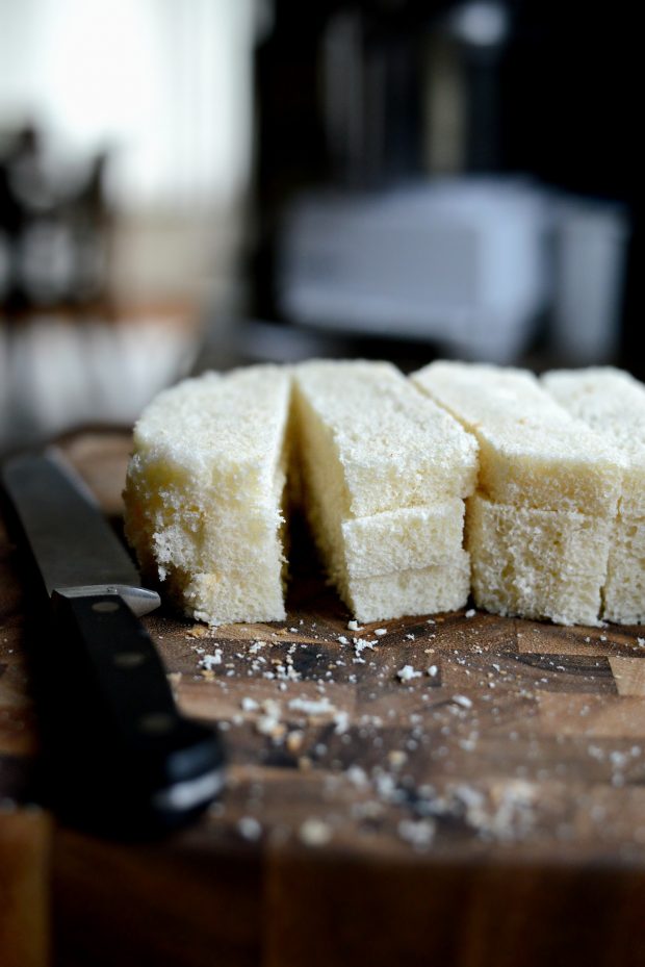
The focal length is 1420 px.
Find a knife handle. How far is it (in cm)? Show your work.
Location: (122, 726)
Endpoints: (74, 596), (163, 830)
Size in the image = √((163 - 74)² + (830 - 596)²) = 250 px
Actual size ≈ 6.5 cm
Depth = focal length · actual size / size in the image = 1420 · 6.5 / 250 = 36.9 cm
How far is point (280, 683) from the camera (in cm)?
43.6
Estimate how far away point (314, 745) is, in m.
0.40
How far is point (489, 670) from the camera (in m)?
0.45
